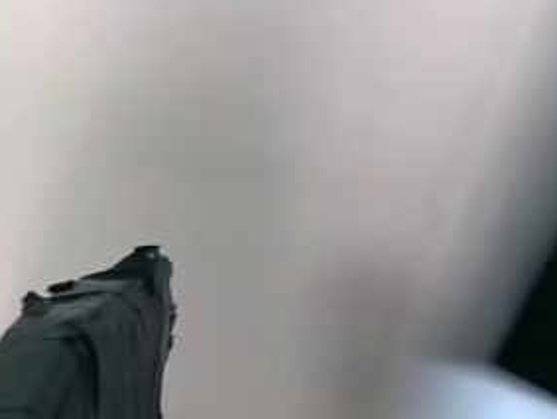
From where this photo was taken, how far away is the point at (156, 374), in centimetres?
9.5 cm
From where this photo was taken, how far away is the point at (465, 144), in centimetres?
14.6 cm
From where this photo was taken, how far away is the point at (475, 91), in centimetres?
14.9 cm
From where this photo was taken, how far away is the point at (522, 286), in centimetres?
13.2 cm
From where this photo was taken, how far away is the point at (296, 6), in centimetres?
17.1 cm
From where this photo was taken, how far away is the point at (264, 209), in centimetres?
15.6 cm
